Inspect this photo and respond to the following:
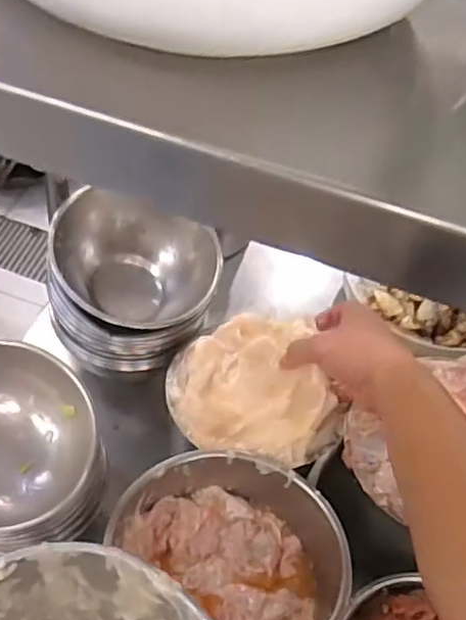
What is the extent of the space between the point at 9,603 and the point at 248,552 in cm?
27.0

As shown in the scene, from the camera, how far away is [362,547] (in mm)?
597

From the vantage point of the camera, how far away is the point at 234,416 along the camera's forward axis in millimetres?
574

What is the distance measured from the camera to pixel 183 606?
31.6 cm

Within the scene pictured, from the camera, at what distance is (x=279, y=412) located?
574 mm

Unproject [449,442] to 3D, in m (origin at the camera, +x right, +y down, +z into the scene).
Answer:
(0.139, 0.088, 0.423)

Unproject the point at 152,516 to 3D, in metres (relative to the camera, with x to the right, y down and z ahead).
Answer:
(-0.075, 0.191, 0.561)

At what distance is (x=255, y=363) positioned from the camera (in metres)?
0.599

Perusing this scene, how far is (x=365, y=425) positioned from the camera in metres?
0.571

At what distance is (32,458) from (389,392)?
301 mm

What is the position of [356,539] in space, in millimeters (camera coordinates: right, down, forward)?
(122, 224, 602)

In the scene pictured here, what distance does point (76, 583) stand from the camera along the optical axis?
1.146 ft

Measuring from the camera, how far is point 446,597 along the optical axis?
367mm

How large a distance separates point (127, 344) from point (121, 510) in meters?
0.229

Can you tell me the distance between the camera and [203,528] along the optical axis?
0.567 m
